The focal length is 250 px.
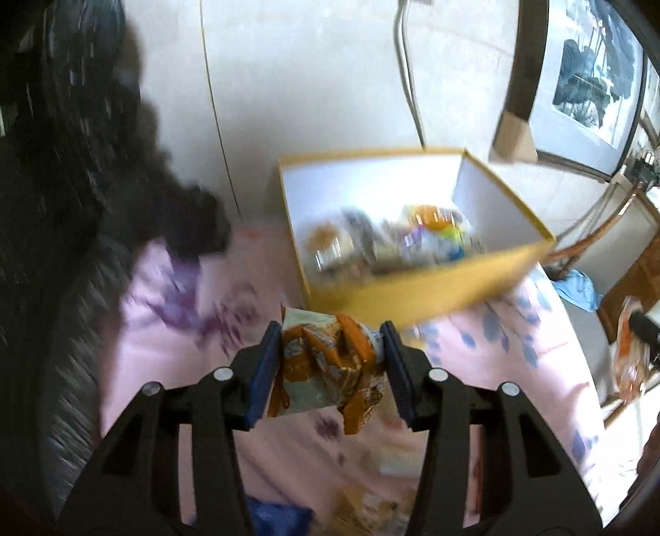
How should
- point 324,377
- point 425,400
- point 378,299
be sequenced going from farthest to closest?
1. point 378,299
2. point 324,377
3. point 425,400

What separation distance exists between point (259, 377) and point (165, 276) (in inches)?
13.65

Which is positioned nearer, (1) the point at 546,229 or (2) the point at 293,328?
(2) the point at 293,328

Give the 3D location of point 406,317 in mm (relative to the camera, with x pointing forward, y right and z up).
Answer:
(273, 87, -59)

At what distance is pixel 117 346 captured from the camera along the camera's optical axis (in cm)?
25.3

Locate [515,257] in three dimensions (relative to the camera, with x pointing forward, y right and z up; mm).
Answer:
(240, 219, 9)

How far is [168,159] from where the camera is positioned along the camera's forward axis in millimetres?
311

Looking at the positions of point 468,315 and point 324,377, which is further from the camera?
point 468,315

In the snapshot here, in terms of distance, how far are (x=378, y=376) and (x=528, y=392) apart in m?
0.284

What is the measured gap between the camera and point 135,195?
0.870ft

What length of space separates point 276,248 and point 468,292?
275 millimetres

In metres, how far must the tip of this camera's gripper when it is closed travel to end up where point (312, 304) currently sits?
0.076

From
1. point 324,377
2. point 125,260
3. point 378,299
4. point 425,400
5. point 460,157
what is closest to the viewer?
point 425,400

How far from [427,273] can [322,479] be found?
22.2 centimetres

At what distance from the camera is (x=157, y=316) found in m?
0.290

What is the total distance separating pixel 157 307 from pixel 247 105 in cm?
30.7

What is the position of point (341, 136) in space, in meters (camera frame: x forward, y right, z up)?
(0.338, 0.018, 0.188)

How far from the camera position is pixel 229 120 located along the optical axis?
11.50 inches

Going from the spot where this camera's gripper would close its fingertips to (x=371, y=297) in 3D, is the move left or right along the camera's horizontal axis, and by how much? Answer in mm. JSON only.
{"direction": "right", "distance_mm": 38}

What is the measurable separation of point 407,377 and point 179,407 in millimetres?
76

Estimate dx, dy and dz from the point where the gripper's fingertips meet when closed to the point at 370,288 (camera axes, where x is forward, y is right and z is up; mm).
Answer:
(77, 35, 15)

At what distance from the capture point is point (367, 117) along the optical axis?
1.046 ft

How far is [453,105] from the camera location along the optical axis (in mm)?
307

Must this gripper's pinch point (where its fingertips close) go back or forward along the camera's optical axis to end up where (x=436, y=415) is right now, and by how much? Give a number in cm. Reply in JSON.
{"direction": "back", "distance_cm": 7.2}

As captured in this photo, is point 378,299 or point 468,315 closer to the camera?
point 378,299

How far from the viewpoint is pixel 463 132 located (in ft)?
1.131

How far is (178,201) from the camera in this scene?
0.979ft
